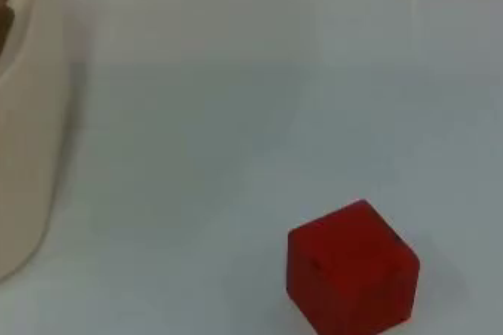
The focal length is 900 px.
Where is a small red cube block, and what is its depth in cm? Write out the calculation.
Position in the image: (350, 274)
Edges: (323, 215), (380, 333)
Span in the image = sqrt((380 - 323)^2 + (333 - 215)^2) = 131 px
Actual span: about 7.0 cm
Distance = focal length * actual span / span in the image = 900 * 7.0 / 131 = 48.1 cm
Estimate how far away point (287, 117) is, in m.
0.607
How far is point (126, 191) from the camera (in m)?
0.564
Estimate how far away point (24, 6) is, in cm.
43.8
